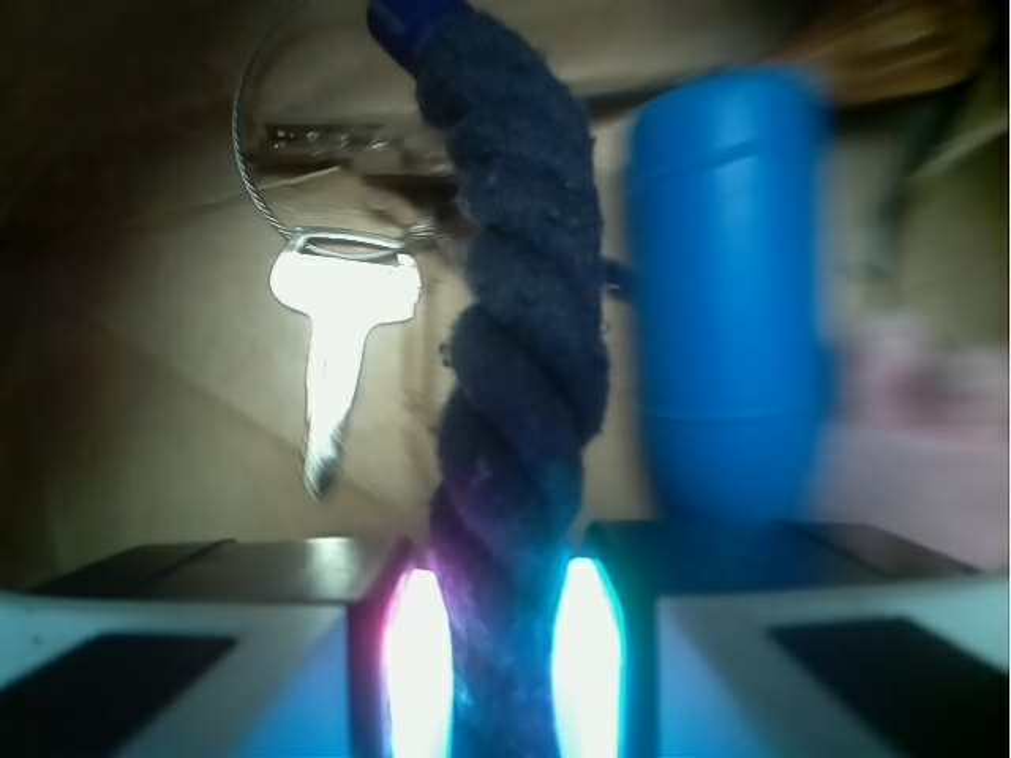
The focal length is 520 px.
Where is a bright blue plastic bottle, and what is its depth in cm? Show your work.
Location: (729, 299)
Edge pixels: (635, 295), (815, 295)
Size in the image = 815 − 635 = 180 px
Physical size ≈ 3.2 cm
Distance from the camera = focal length × physical size ÷ size in the image = 520 × 3.2 ÷ 180 = 9.2 cm
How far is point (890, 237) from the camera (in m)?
0.109
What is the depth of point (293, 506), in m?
0.114
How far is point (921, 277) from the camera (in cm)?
10.9
